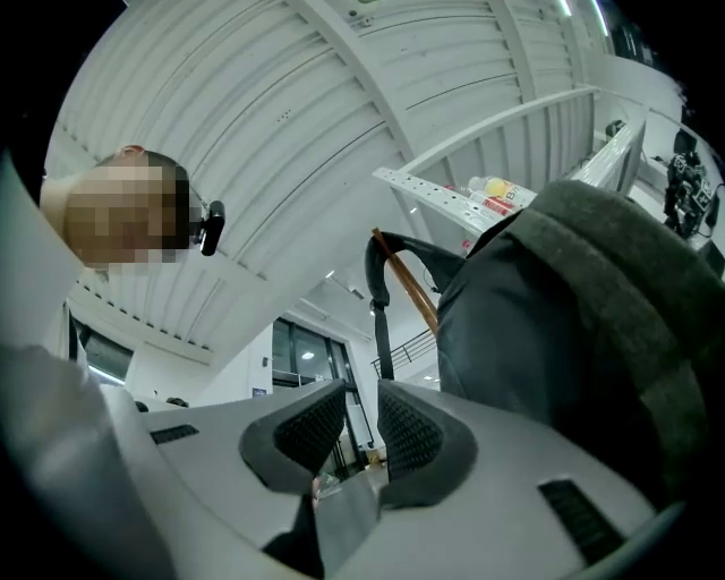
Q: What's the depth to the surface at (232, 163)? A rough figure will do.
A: 35 in
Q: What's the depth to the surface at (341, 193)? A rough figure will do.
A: 53 in
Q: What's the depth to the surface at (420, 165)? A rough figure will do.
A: 17 in
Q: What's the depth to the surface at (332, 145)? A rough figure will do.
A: 42 in
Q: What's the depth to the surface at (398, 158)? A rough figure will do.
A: 49 in
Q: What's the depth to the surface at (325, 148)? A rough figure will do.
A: 42 in
